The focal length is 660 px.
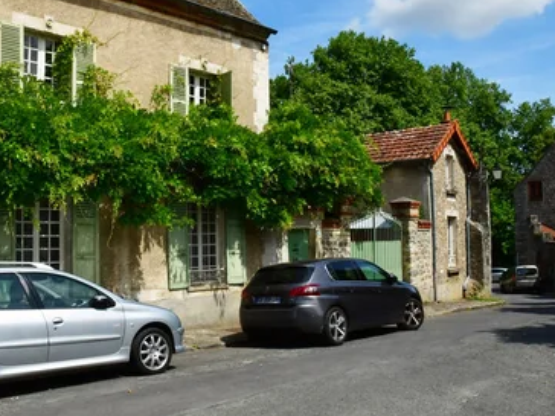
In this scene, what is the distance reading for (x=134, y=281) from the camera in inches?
494

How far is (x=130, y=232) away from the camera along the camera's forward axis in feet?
41.2

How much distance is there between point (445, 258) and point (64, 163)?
14859mm

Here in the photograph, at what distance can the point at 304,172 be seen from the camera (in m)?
13.9

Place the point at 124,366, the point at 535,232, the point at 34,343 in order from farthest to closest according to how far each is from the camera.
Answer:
1. the point at 535,232
2. the point at 124,366
3. the point at 34,343

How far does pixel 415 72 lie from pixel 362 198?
882 inches

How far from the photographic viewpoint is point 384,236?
19.5 metres

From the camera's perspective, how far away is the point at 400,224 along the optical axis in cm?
1956

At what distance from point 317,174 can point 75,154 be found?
584cm

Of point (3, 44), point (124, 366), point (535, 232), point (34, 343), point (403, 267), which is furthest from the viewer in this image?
point (535, 232)

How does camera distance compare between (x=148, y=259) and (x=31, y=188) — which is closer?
(x=31, y=188)

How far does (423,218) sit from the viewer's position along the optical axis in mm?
21063

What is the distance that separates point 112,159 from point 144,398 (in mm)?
4605

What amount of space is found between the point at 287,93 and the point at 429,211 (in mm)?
17479

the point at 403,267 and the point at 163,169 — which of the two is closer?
the point at 163,169

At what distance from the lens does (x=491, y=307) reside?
20822 millimetres

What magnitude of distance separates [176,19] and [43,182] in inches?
222

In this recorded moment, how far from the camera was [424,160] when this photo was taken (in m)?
21.0

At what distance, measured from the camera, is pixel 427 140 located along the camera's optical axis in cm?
2172

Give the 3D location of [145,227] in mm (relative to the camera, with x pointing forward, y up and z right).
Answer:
(12793, -386, -2578)

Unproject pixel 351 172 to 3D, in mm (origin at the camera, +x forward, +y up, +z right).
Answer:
(14797, 783, 1636)

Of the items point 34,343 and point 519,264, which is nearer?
point 34,343

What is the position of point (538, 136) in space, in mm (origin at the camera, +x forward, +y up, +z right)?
(51528, 5489, 19911)
